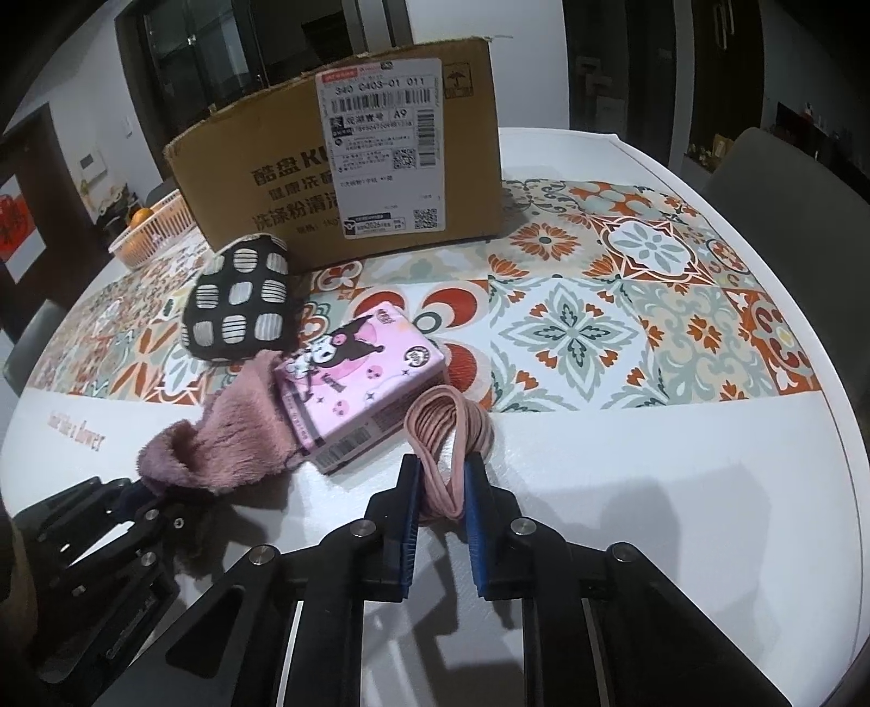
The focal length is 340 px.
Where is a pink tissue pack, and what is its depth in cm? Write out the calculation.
Position in the image: (348, 389)
Opposite edges: (292, 426), (426, 339)
Size in pixels = sqrt((426 - 292)^2 + (426 - 339)^2) = 160 px
Physical size: about 6.7 cm
Depth = focal length * physical size / size in pixels = 340 * 6.7 / 160 = 14.2 cm
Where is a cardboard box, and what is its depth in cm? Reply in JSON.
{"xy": [252, 170], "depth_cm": 16.7}
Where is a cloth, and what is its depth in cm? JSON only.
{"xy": [243, 440], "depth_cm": 12.2}
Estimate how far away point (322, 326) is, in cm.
20.2
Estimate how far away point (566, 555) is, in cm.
6.6
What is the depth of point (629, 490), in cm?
11.7
